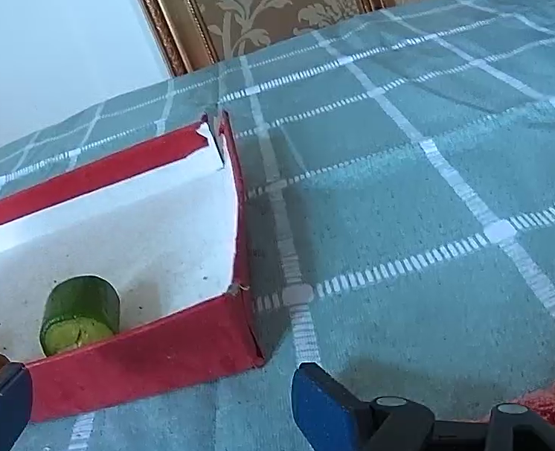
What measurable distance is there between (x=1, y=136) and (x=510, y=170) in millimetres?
827

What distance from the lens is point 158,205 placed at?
321 mm

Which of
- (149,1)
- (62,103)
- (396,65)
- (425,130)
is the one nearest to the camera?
(425,130)

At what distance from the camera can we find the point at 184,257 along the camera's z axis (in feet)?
0.869

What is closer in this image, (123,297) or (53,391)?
(53,391)

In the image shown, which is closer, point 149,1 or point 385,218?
point 385,218

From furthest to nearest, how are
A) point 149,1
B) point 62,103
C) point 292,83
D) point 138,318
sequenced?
1. point 62,103
2. point 149,1
3. point 292,83
4. point 138,318

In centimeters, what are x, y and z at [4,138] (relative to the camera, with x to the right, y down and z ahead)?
(-45.1, -15.1, 84.0)

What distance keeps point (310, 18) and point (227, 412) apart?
2.647 feet

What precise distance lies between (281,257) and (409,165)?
88mm

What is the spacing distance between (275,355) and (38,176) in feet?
1.185

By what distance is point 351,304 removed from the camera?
20.4cm

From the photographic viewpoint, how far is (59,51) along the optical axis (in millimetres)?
827

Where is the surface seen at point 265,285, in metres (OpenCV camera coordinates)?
(-0.005, 0.025, 0.230)

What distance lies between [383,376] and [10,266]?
9.64 inches

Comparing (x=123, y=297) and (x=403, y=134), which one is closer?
(x=123, y=297)

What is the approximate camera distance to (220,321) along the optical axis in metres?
0.174

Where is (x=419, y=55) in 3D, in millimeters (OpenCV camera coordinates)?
(120, -136, 430)

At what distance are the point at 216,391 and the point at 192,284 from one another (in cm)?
6.9

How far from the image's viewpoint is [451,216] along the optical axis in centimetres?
23.4

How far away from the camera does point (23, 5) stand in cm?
77.9

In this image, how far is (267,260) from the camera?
0.247 meters

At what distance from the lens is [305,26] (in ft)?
2.869
